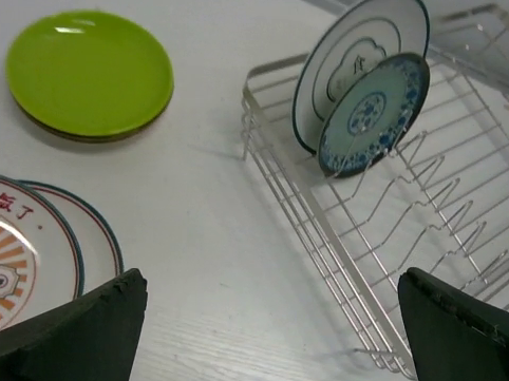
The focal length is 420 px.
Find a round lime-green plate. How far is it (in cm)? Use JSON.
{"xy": [89, 72], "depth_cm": 41.4}
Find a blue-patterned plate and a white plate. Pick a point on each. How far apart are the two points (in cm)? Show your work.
Blue-patterned plate: pixel (375, 113), depth ≈ 42.8 cm
White plate: pixel (100, 251), depth ≈ 35.9 cm
Gap in the image plane ≈ 28.8 cm
Depth gap = 42.8 − 35.9 = 6.9 cm
Total distance = √(gap in the image plane² + depth gap²) = √(28.8² + 6.9²) = 29.6 cm
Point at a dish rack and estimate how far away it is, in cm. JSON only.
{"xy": [463, 206], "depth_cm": 51.8}
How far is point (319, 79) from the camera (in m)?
0.386
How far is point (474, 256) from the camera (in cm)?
49.7
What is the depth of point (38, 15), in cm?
44.1
